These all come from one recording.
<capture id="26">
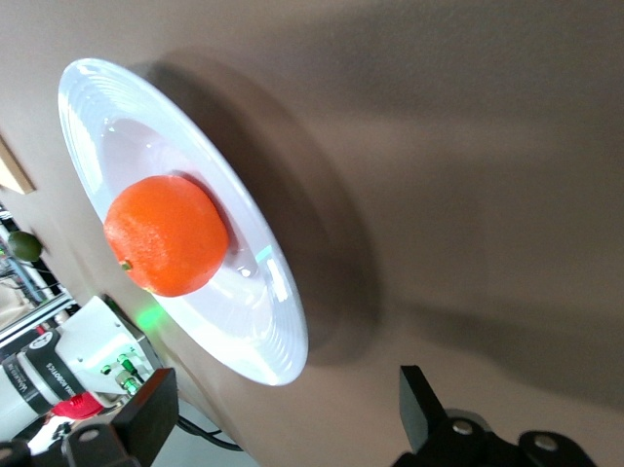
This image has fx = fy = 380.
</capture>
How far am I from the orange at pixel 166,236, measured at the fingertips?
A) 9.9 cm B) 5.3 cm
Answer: A
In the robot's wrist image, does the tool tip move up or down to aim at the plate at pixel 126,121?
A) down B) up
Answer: B
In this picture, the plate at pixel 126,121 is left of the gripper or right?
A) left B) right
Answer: A
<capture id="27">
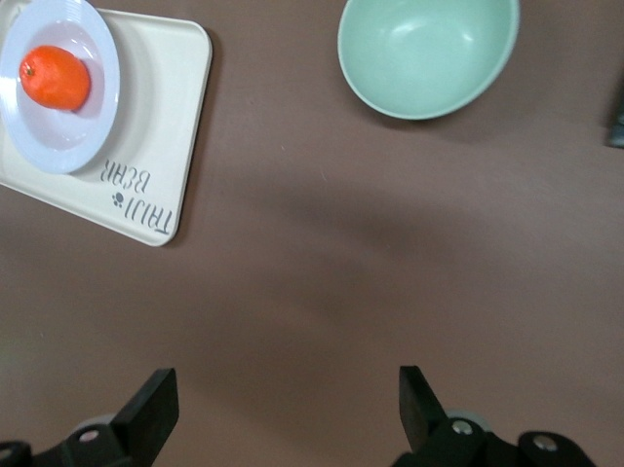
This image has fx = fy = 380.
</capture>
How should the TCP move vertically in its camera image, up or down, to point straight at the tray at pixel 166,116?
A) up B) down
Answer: A
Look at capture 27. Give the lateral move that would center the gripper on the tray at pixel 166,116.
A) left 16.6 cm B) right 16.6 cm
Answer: A
